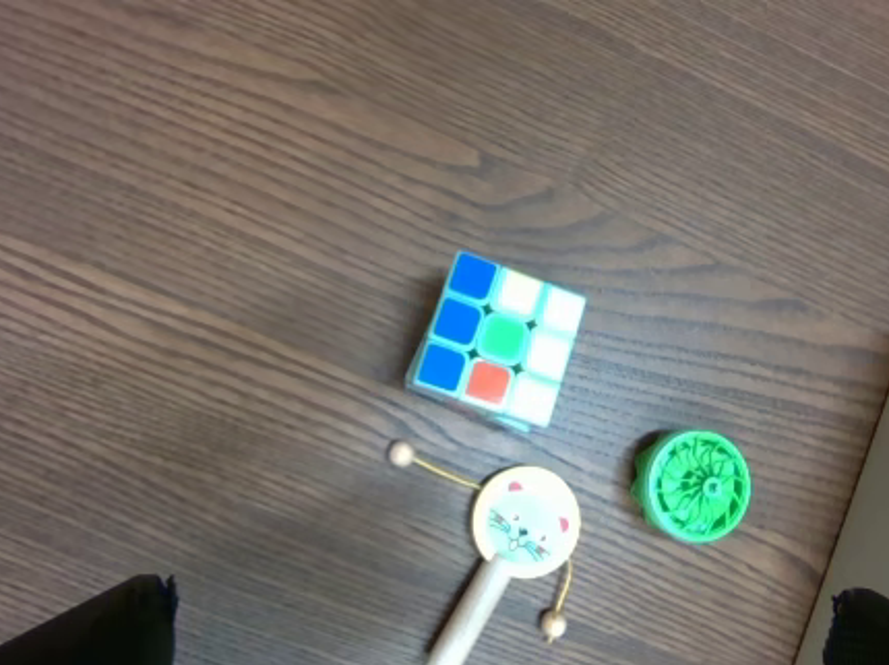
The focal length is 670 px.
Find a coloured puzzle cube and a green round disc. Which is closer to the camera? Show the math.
Coloured puzzle cube: at (499, 339), depth ≈ 26.3 cm
Green round disc: at (693, 476), depth ≈ 30.9 cm
Comparison: 26.3 < 30.9
Closer to the camera: coloured puzzle cube
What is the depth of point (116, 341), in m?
0.290
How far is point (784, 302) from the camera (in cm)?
35.2
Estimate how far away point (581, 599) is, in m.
0.318
